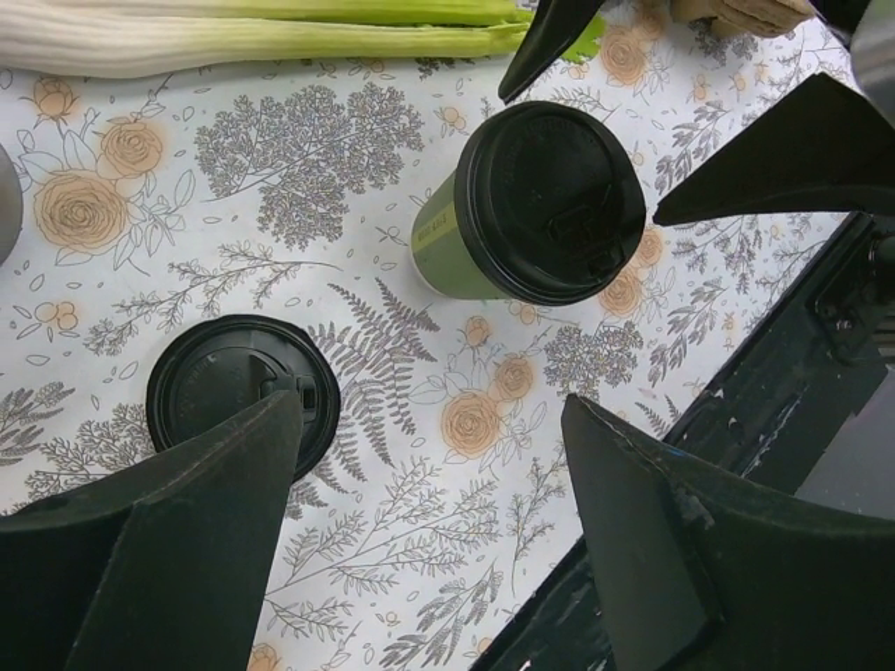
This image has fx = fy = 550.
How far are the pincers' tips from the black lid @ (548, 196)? I estimate 120 mm.
